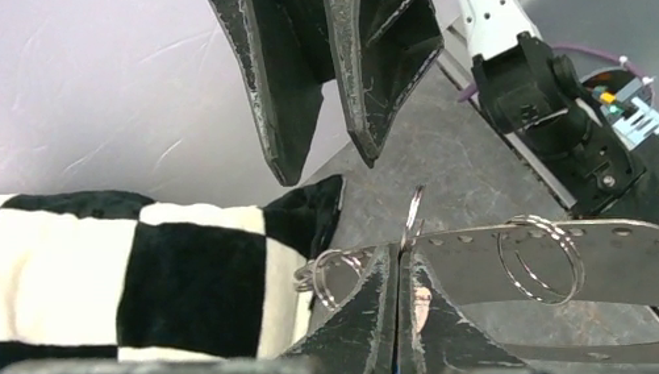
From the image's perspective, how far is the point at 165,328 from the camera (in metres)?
0.609

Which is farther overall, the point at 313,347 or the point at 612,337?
the point at 612,337

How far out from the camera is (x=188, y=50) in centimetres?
75.4

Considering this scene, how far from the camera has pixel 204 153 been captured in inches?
33.51

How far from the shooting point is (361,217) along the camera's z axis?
29.52 inches

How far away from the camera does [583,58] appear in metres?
0.628

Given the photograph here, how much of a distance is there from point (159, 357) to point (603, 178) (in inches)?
18.65

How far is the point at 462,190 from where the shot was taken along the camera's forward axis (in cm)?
65.6

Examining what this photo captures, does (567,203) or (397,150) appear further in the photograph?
(397,150)

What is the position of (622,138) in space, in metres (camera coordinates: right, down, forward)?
(0.297, -0.049, 0.542)

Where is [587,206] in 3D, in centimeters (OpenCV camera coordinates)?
(25.2, 1.9, 52.8)

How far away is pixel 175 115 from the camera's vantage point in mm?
805

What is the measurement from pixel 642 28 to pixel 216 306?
22.07 inches

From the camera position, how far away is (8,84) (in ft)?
2.400

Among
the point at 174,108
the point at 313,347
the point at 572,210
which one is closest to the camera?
the point at 313,347

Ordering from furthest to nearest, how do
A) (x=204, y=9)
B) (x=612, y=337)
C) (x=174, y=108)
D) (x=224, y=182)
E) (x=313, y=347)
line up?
(x=224, y=182)
(x=174, y=108)
(x=204, y=9)
(x=612, y=337)
(x=313, y=347)

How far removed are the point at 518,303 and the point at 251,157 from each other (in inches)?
18.79

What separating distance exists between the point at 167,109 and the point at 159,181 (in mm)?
117

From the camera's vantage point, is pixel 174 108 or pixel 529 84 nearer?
pixel 529 84

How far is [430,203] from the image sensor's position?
2.230ft

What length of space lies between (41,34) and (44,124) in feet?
0.394

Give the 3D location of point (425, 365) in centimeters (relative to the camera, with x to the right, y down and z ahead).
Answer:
(1.3, 2.4, 7.5)

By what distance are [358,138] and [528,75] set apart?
0.363 m
